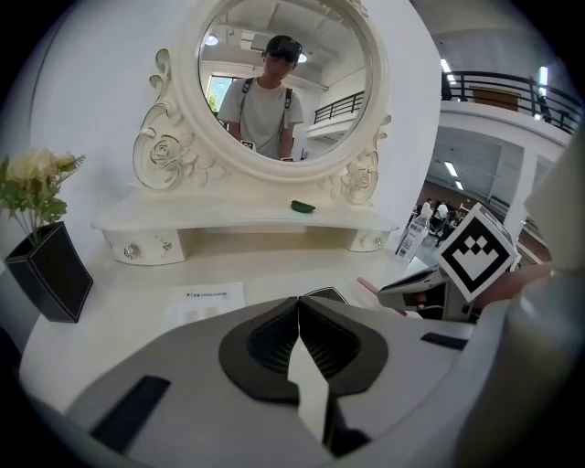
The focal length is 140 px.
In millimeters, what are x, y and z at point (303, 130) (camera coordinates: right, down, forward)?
(322, -3543, 4153)

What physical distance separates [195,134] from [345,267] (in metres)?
0.421

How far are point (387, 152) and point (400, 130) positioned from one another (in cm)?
13.6

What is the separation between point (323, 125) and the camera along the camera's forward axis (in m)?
3.710

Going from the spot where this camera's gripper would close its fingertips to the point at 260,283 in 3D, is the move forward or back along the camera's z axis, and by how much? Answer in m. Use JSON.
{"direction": "forward", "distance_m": 0.108}

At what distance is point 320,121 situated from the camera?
3.851 metres

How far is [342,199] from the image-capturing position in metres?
0.405

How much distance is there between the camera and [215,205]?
9.67 inches

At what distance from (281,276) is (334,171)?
0.950 feet

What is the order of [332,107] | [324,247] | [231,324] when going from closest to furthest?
[231,324], [324,247], [332,107]

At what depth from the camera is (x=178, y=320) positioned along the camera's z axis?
0.127m

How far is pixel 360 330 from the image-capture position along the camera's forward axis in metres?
0.059

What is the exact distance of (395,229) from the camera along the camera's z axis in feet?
1.205

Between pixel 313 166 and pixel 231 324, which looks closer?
pixel 231 324

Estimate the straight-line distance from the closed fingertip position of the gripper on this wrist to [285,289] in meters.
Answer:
0.118

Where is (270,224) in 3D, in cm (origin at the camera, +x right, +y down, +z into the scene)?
(-4.1, -1.4, 23.5)

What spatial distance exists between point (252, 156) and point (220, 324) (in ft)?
0.934

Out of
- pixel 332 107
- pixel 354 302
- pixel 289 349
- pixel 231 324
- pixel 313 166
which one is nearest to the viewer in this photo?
pixel 231 324

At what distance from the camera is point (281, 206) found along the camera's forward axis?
305mm

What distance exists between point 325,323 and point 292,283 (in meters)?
0.164

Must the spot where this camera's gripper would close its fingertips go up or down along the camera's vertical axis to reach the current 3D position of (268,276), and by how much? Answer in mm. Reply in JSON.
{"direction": "down", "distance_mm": 25}

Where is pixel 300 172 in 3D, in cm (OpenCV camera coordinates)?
(1.5, -13.9, 30.4)

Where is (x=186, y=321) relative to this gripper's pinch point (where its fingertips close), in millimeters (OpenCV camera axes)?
(-142, 58, 20)

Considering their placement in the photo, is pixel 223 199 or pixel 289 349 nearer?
pixel 289 349

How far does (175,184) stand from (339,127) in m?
4.574

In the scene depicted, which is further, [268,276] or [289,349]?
[268,276]

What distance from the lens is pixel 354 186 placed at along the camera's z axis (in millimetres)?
387
